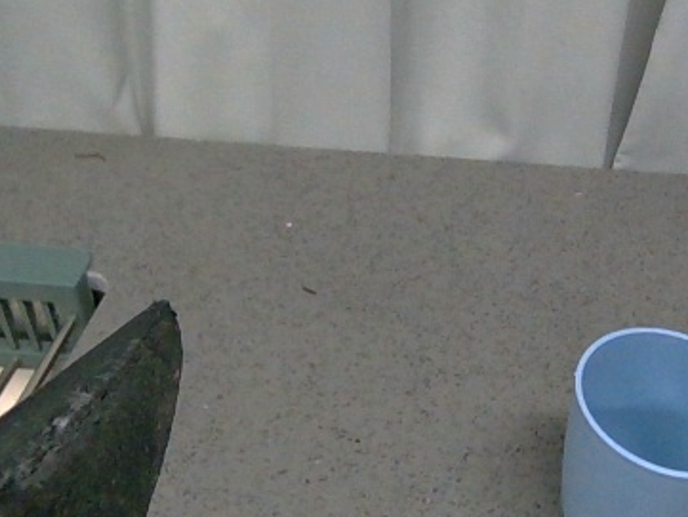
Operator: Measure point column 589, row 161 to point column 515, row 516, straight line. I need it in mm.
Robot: around 347mm
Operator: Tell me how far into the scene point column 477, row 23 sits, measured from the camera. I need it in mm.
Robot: around 574mm
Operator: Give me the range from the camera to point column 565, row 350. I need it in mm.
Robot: around 472mm
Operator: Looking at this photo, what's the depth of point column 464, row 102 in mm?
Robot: around 618mm
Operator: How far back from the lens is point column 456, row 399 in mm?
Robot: around 443mm
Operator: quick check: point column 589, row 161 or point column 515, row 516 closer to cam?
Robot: point column 515, row 516
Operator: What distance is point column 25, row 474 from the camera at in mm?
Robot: around 73mm
